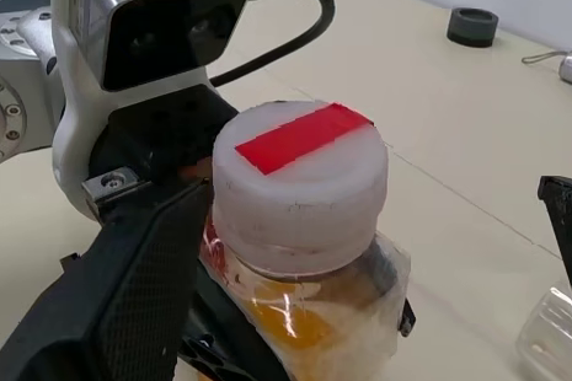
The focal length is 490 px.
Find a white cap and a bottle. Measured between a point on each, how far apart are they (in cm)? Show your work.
White cap: at (303, 219), depth ~ 10.3 cm
Bottle: at (292, 245), depth ~ 10.6 cm
Offset in the image plane ~ 0.7 cm
Depth offset = 10.6 - 10.3 = 0.3 cm
Distance = sqrt(offset in the image plane**2 + depth offset**2) = sqrt(0.7**2 + 0.3**2) = 0.8 cm
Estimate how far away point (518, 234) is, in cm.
34.5
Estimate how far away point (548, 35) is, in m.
0.688
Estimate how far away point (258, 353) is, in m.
0.114
